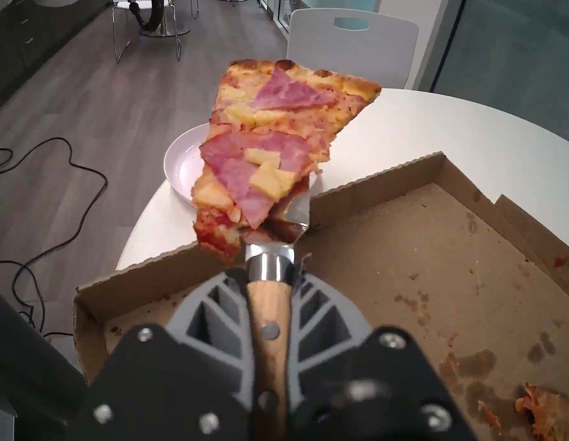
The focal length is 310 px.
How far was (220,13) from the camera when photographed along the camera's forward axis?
3699 mm

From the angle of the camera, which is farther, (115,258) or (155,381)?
(115,258)

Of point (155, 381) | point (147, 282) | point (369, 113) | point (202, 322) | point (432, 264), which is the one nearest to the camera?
point (155, 381)

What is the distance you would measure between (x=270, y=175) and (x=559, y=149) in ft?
2.263

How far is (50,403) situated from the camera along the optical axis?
0.368 metres

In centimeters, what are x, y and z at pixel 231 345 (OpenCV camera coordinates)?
(-1.5, 3.5, 8.7)

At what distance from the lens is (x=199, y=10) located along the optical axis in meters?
3.737

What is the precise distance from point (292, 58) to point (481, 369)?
946 millimetres

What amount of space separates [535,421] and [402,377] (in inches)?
9.59

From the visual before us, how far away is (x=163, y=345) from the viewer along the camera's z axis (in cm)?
7.4

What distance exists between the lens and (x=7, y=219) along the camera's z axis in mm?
1182

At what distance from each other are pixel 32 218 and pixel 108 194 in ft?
1.130

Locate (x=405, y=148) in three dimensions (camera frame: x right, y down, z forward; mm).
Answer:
(187, -109, 466)

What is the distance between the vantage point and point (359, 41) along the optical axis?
0.963 meters

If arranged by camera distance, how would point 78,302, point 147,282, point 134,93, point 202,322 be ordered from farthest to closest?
point 134,93 → point 147,282 → point 78,302 → point 202,322

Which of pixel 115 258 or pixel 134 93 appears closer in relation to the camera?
pixel 115 258

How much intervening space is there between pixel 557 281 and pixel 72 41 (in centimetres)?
389.1

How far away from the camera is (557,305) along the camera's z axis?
28.9cm

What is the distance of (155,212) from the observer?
1.053 feet

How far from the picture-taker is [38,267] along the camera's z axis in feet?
3.494

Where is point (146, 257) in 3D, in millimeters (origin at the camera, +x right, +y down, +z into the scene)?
(-130, 36, 284)

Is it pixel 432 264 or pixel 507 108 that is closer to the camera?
pixel 432 264

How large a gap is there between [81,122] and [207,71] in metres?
1.122
